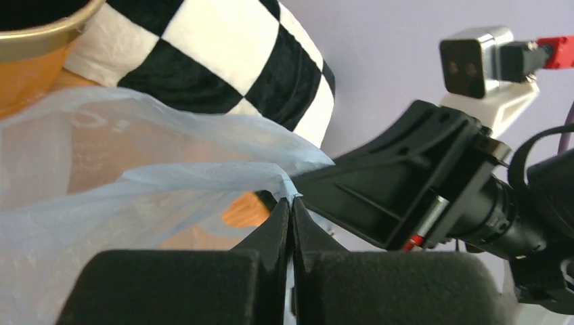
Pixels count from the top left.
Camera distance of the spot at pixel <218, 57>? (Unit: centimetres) ~43.6 centimetres
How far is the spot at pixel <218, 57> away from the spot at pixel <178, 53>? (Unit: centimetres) ~5.7 centimetres
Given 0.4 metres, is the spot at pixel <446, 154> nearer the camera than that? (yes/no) Yes
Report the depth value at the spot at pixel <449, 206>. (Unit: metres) ~0.183 metres
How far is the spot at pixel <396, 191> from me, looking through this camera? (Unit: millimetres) ~194 millimetres
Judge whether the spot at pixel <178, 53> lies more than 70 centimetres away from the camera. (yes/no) No
